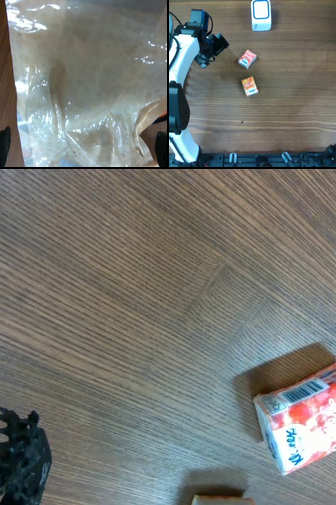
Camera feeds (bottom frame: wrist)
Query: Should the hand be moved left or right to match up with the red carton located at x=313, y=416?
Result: To bring the tool in line with the red carton located at x=313, y=416, nudge it right.
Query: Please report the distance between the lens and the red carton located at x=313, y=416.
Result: In this image, the depth of the red carton located at x=313, y=416 is roughly 0.195 m.
